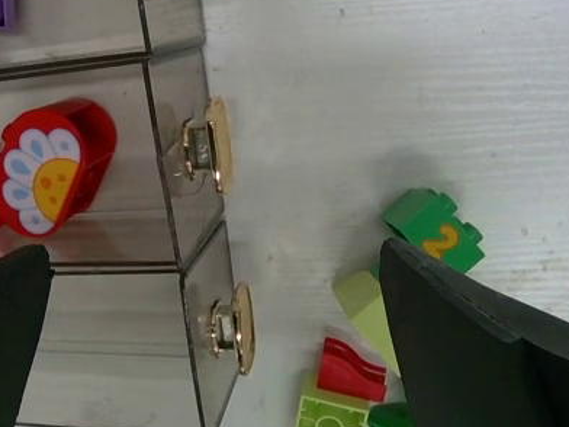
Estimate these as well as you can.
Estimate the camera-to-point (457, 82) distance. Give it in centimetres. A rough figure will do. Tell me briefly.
Roughly 24 cm.
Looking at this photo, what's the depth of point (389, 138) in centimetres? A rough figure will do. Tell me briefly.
I'd say 25 cm.
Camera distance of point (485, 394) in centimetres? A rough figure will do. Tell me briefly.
It's 9 cm away.
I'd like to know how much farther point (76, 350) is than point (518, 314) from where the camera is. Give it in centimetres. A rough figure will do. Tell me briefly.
By about 22 cm.
